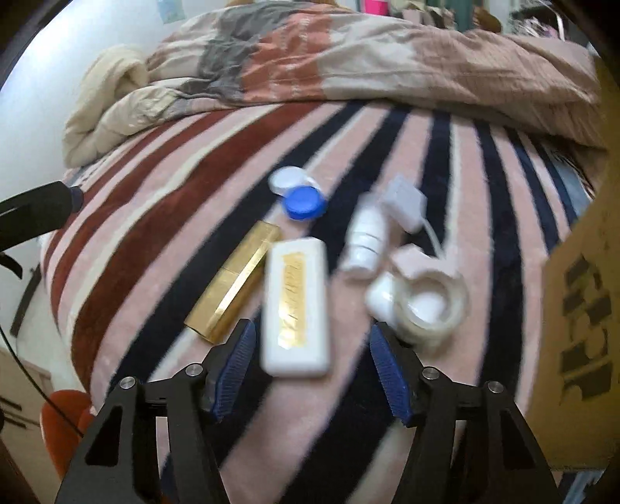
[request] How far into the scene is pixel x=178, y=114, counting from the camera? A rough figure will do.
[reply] 0.38 m
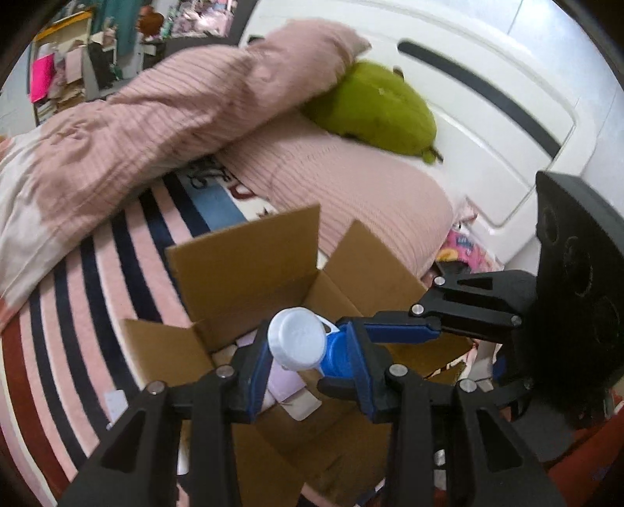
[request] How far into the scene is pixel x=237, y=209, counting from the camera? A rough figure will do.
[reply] 0.41 m
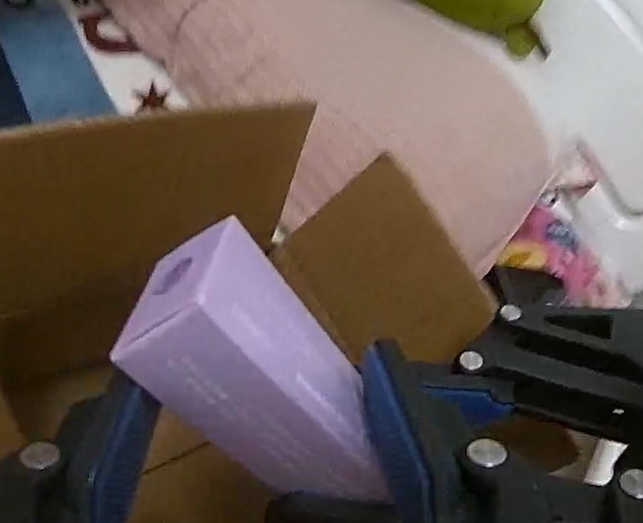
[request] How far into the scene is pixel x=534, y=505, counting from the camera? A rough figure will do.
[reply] 0.07 m
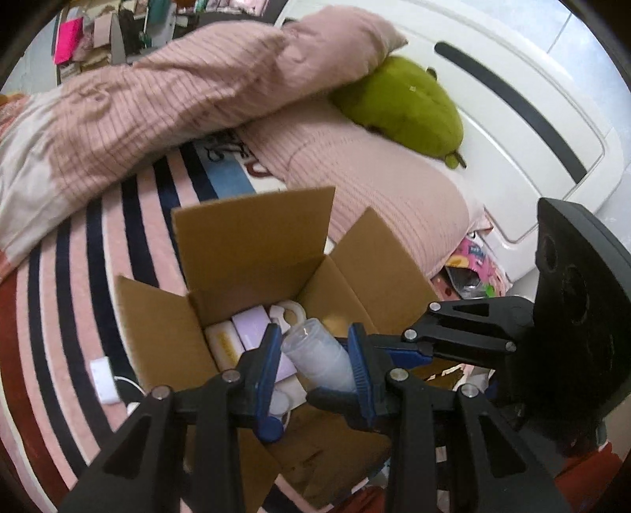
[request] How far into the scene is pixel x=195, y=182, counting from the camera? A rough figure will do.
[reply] 0.37 m
